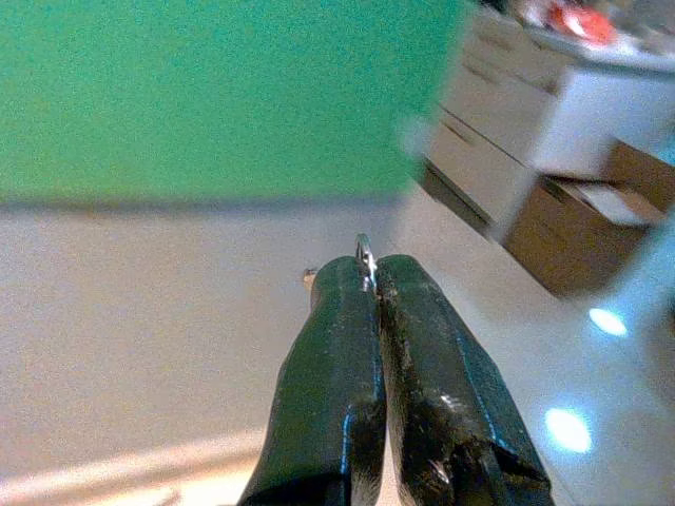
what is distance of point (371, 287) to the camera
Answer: about 84 millimetres
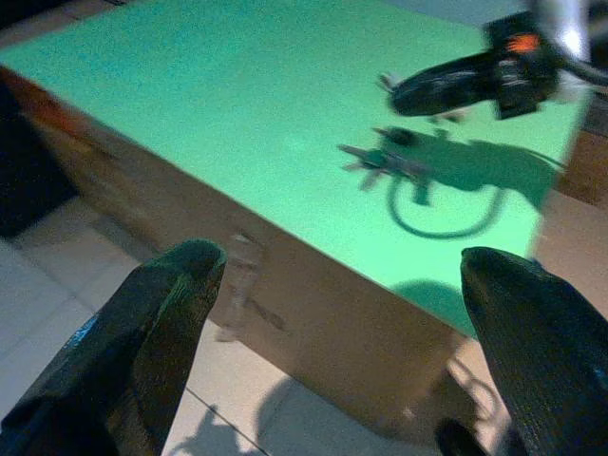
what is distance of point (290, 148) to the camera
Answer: about 356 millimetres
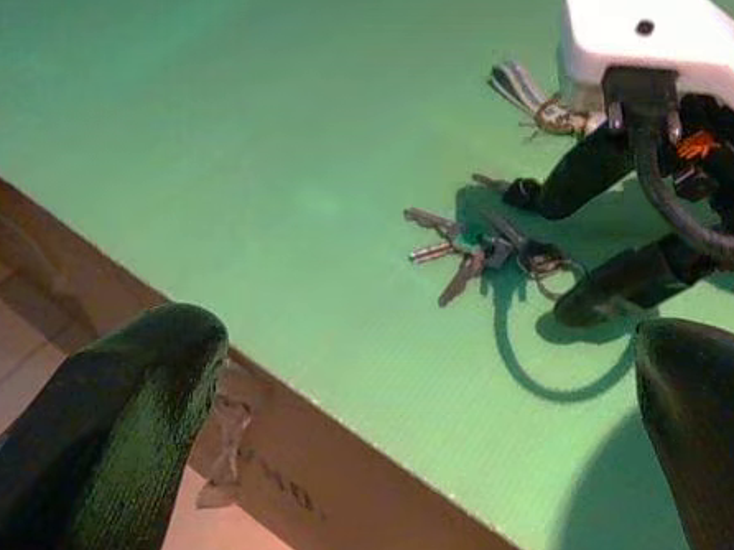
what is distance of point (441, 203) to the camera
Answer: about 337 millimetres
